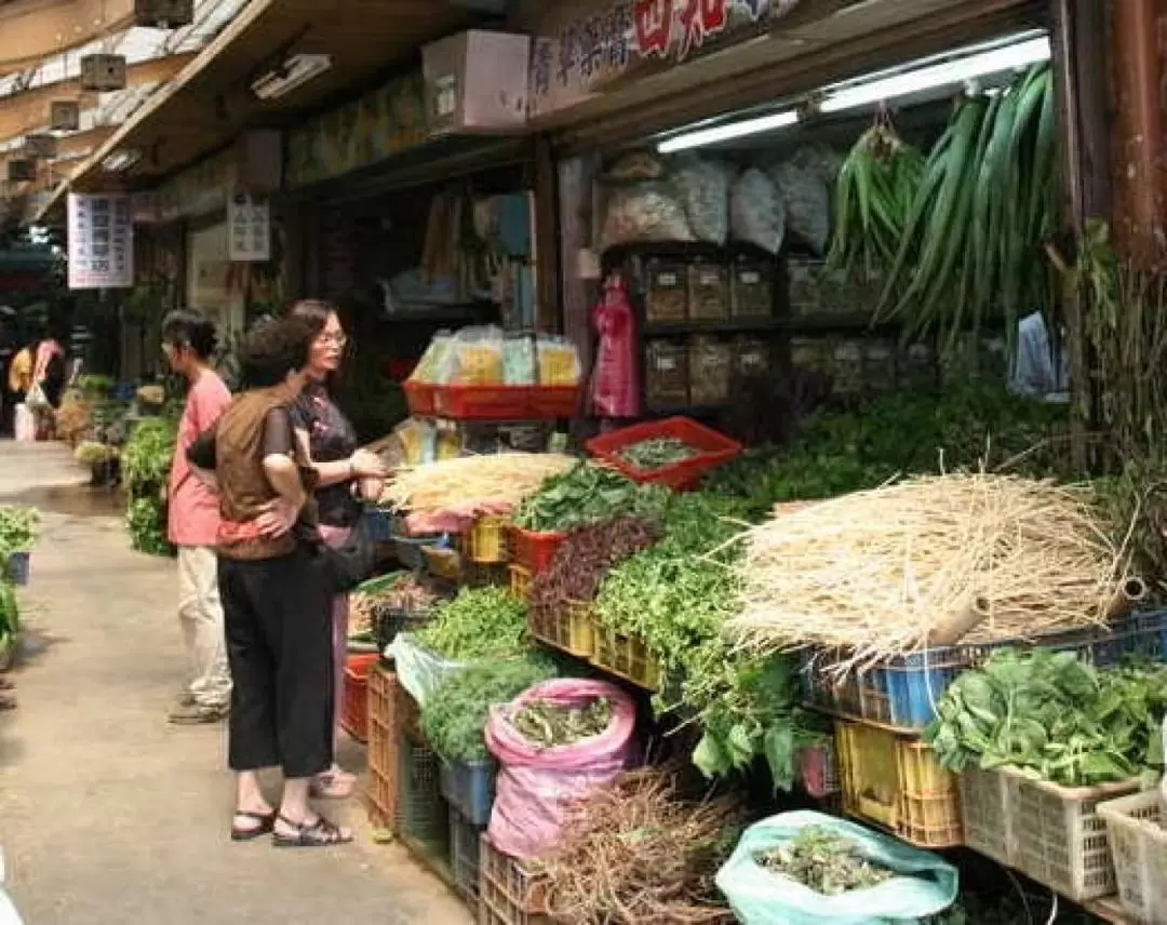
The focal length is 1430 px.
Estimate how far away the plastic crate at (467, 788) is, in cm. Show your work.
Edge pixels: (480, 760), (480, 826)
Real size ~ 20.4 cm
Size in the image = 826 - 760 = 66 px
Depth = focal length * real size / size in the image = 1430 * 20.4 / 66 = 442.0 cm
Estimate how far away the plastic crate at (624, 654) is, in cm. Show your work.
Edge pixels: (594, 625), (656, 691)
Real size ~ 25.5 cm
Size in the image = sqrt((656 - 594)**2 + (691 - 625)**2) = 91 px
Depth = focal length * real size / size in the image = 1430 * 25.5 / 91 = 400.7 cm
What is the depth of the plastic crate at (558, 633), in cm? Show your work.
Edge pixels: (529, 626), (596, 626)
Real size ~ 20.7 cm
Size in the image = 596 - 529 = 67 px
Depth = focal length * real size / size in the image = 1430 * 20.7 / 67 = 441.8 cm
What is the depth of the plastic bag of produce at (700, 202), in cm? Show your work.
Edge pixels: (700, 160), (701, 240)
Real size ~ 38.1 cm
Size in the image = sqrt((701 - 700)**2 + (240 - 160)**2) = 80 px
Depth = focal length * real size / size in the image = 1430 * 38.1 / 80 = 681.0 cm
